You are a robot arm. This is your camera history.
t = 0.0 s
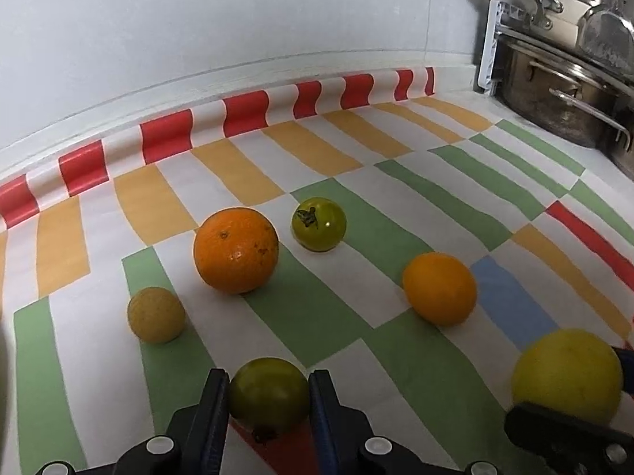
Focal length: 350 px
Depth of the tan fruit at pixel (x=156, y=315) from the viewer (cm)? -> Approx. 14.8 centimetres
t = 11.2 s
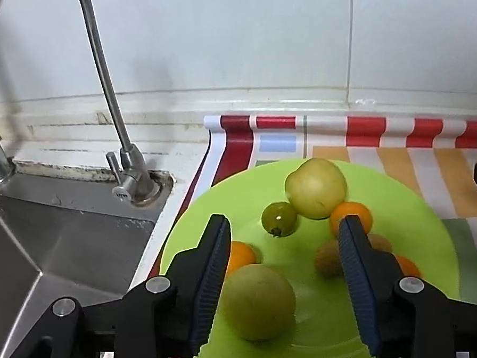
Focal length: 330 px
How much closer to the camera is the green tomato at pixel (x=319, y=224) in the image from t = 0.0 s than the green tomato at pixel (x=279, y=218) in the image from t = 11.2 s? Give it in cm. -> 6.8 centimetres
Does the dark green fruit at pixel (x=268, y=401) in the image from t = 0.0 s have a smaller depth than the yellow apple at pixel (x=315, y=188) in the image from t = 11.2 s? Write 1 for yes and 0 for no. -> 1
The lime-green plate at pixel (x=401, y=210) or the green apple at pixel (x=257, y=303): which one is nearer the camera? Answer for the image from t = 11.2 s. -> The green apple
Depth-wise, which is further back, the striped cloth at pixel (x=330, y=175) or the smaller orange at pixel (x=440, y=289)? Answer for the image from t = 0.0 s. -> The striped cloth
